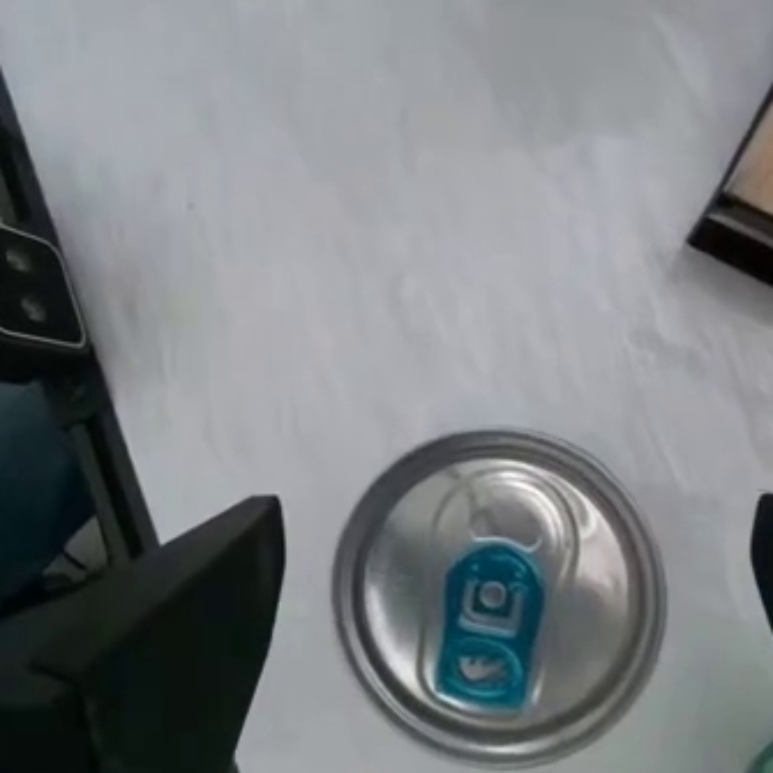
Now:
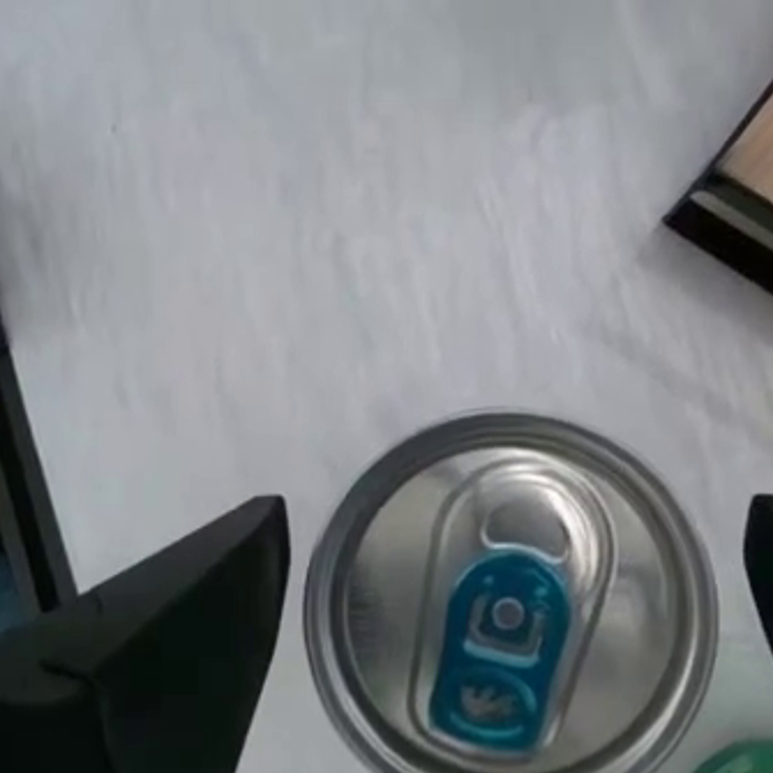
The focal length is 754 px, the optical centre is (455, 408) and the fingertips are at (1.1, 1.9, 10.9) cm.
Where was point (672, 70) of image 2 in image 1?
[688, 98]
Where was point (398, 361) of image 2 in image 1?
[451, 383]
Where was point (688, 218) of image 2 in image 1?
[708, 237]
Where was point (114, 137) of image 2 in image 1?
[190, 211]
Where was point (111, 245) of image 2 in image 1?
[194, 307]
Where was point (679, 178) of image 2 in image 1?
[697, 202]
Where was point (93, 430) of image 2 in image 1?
[188, 471]
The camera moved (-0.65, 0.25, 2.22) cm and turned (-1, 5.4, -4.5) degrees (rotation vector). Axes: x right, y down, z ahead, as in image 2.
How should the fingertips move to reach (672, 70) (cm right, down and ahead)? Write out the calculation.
Same point in image 1: (688, 98)
Lens distortion: small
Corrected for the turn = (688, 98) rotated by (1, -5.4, 4.5) degrees = (637, 107)
Disparity in y = 107 - 70 = 37 px
Pixels from centre = 107 - 408 = -301 px
Depth = (focal length * move down - pixels from centre * move ahead) / disparity = (754 * 0.25 - (-301) * 2.22) / 37 = (188.5 - (-668.22)) / 37 = 856.72 / 37 = 23.2 cm
Right of the camera = (x - centre x) * depth / focal length = (672 - 455) * 23.2 / 754 = 6.7 cm
Down from the camera = (y - centre y) * depth / focal length = (70 - 408) * 23.2 / 754 = -10.4 cm
Offset = (right, down, depth) - fingertips = (6.7, -10.4, 23.2) - (1.1, 1.9, 10.9) = (5.6, -12.3, 12.3) cm
Between the fingers? no
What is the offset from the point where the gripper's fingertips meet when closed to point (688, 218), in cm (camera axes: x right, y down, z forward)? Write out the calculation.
Same point in image 1: (708, 237)
Lens distortion: small
Corrected for the turn = (708, 237) rotated by (1, -5.4, 4.5) degrees = (645, 245)
Disparity in x = 645 - 688 = -43 px
Pixels from centre = 645 - 455 = 190 px
Depth = (focal length * move right - pixels from centre * move ahead) / disparity = (754 * (-0.65) - 190 * 2.22) / (-43) = (-490.1 - 421.8) / (-43) = -911.9 / (-43) = 21.2 cm
Right of the camera = (x - centre x) * depth / focal length = (688 - 455) * 21.2 / 754 = 6.6 cm
Down from the camera = (y - centre y) * depth / focal length = (218 - 408) * 21.2 / 754 = -5.3 cm
Offset = (right, down, depth) - fingertips = (6.6, -5.3, 21.2) - (1.1, 1.9, 10.9) = (5.5, -7.2, 10.3) cm
Between the fingers? no
